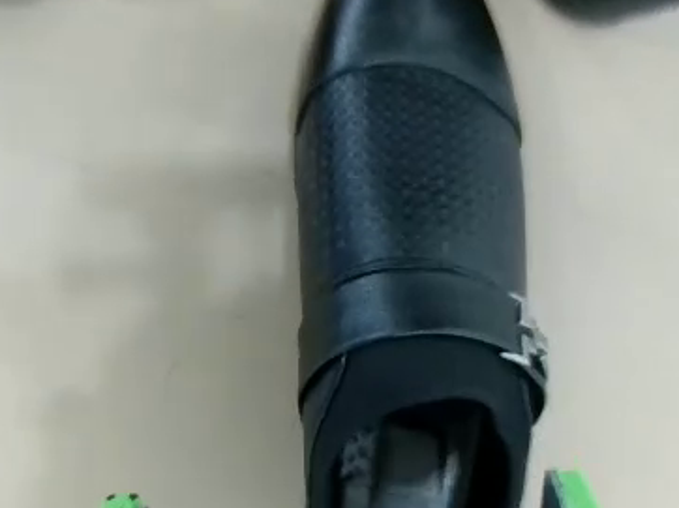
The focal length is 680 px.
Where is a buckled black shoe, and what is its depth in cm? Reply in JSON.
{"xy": [422, 373], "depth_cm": 18.4}
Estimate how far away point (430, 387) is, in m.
0.183
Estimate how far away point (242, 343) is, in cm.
26.9
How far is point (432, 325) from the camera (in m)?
0.187
